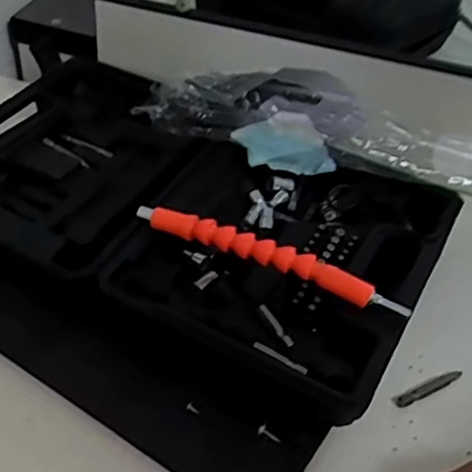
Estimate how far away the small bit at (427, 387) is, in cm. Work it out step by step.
Edges: (394, 404), (460, 371)
Actual span ≈ 4.4 cm
Apparent span = √((460 - 394)² + (404 - 371)²) = 74 px
Focal length ≈ 640 px
Depth = focal length × actual span / apparent span = 640 × 4.4 / 74 = 38.1 cm
